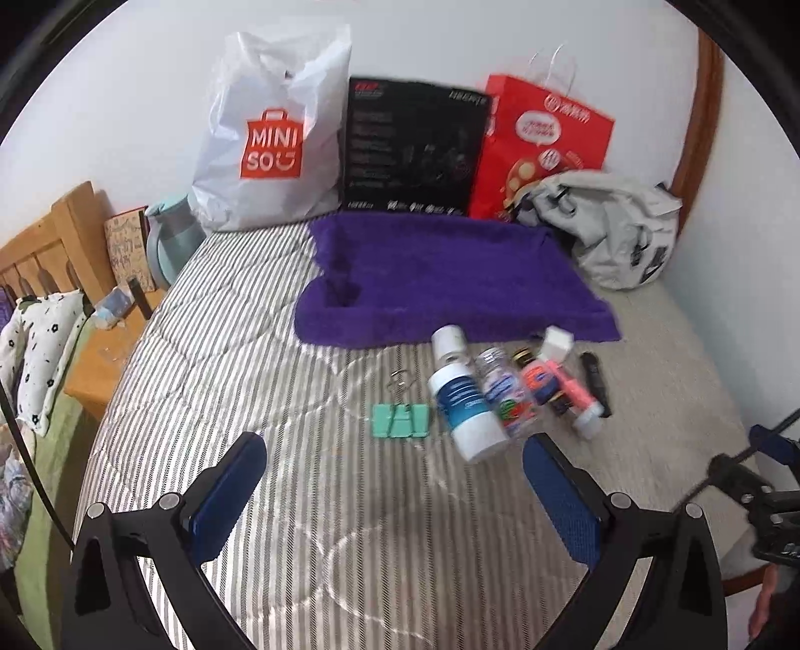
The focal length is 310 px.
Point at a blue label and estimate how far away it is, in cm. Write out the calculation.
Position in the image: (459, 398)
Edge pixels: (442, 411), (479, 390)
Size in the image = √((479 - 442)² + (411 - 390)²) = 43 px
Real size ≈ 3.2 cm
Distance from the camera = focal length × real size / size in the image = 310 × 3.2 / 43 = 23.1 cm
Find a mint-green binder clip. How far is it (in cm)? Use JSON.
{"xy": [401, 418], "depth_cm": 23.1}
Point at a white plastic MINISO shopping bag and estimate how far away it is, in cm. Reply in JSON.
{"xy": [268, 165], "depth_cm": 33.6}
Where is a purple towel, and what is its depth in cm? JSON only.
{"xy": [398, 276], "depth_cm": 35.8}
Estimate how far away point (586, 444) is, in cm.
23.2
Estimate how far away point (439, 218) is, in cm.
41.4
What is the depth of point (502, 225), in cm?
42.6
